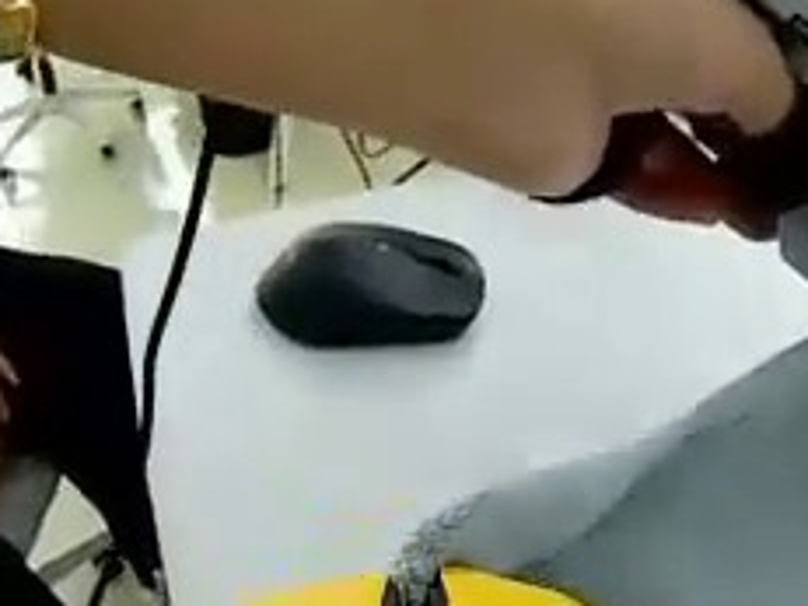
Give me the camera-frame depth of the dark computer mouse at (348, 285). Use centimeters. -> 31.3 centimeters.
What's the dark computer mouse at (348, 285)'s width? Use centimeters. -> 5.4 centimeters.
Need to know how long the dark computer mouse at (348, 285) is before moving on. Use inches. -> 3.9 inches.
